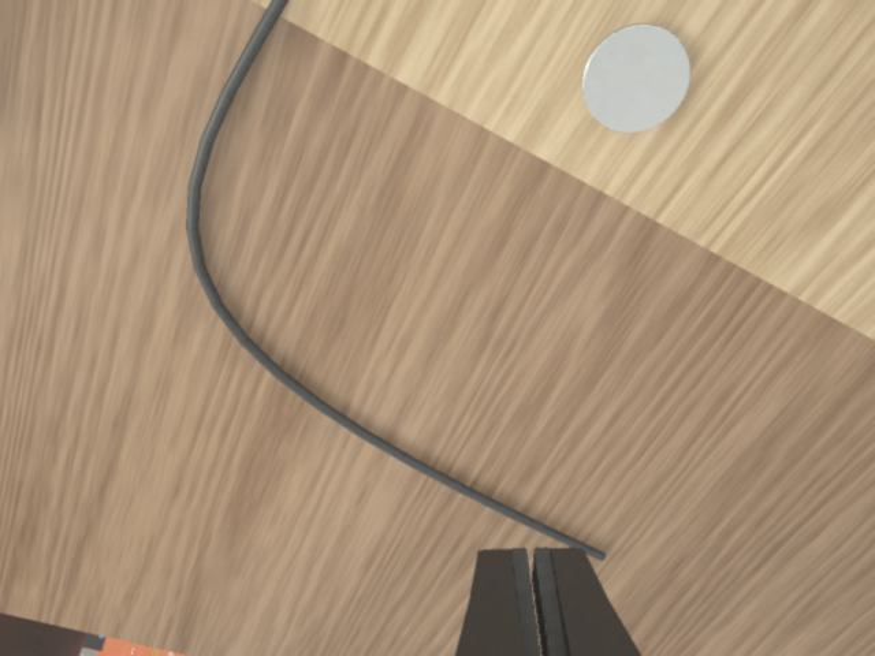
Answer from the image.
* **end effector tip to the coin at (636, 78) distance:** 12.5 cm.
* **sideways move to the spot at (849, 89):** 8.6 cm to the right.
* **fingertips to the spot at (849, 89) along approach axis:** 11.9 cm.
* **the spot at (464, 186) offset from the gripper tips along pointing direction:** 12.0 cm.
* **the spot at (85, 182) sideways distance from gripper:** 9.8 cm to the left.
